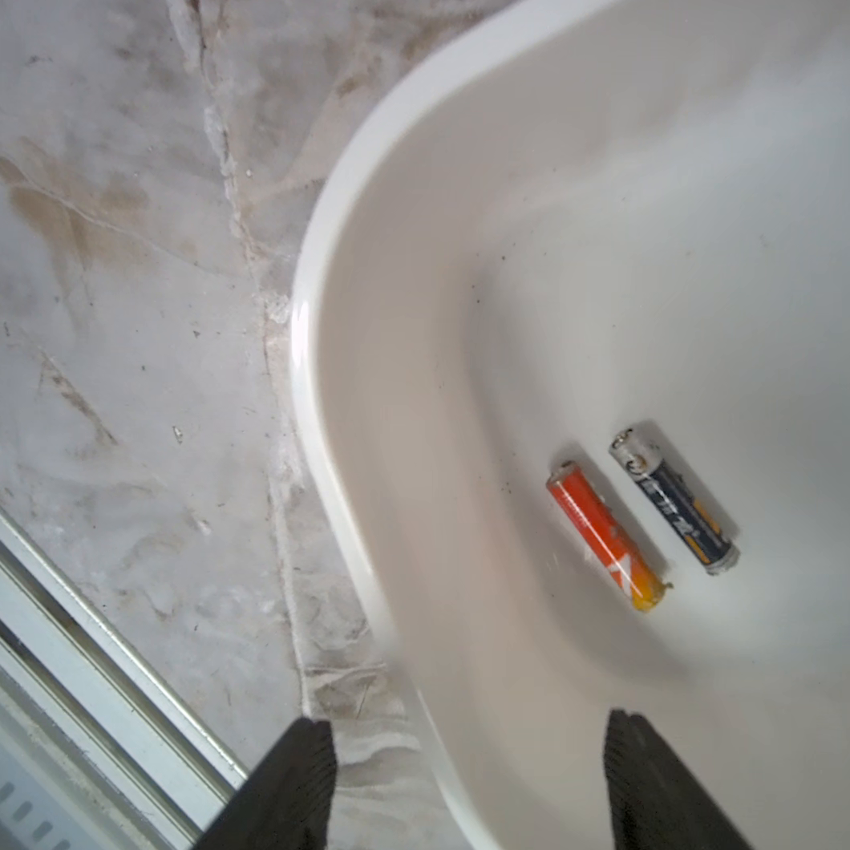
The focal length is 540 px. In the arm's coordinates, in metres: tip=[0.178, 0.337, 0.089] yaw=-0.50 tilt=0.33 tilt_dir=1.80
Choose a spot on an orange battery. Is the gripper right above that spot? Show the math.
Orange battery: pixel (613, 548)
Going straight down, the gripper lands at: (525, 571)
Error right in the picture: about 0.024 m
Error up in the picture: about 0.010 m
Picture right, in the arm's axes = (cos(yaw), sin(yaw)) = (cos(-0.50), sin(-0.50)) = (0.878, -0.479)
Picture up, in the arm's axes = (-sin(yaw), cos(yaw)) = (0.479, 0.878)
Move = error right * picture right + error up * picture up = 0.024 * (0.878, -0.479) + 0.010 * (0.479, 0.878) = (0.026, -0.003) m
Goal = tip + move = (0.178, 0.337) + (0.026, -0.003) = (0.204, 0.334) m
Distance to move = sqrt(0.026^2 + (-0.003)^2) = 0.026 m
Lined up (within 0.02 m)? 0.026 >= 0.02, so no
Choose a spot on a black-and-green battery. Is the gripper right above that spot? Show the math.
Black-and-green battery: pixel (635, 451)
Going straight down, the gripper lands at: (525, 571)
Error right in the picture: about 0.029 m
Error up in the picture: about 0.035 m
Picture right, in the arm's axes = (cos(yaw), sin(yaw)) = (cos(-0.50), sin(-0.50)) = (0.878, -0.479)
Picture up, in the arm's axes = (-sin(yaw), cos(yaw)) = (0.479, 0.878)
Move = error right * picture right + error up * picture up = 0.029 * (0.878, -0.479) + 0.035 * (0.479, 0.878) = (0.042, 0.017) m
Goal = tip + move = (0.178, 0.337) + (0.042, 0.017) = (0.220, 0.354) m
Distance to move = sqrt(0.042^2 + 0.017^2) = 0.045 m
Lined up (within 0.02 m)? 0.045 >= 0.02, so no
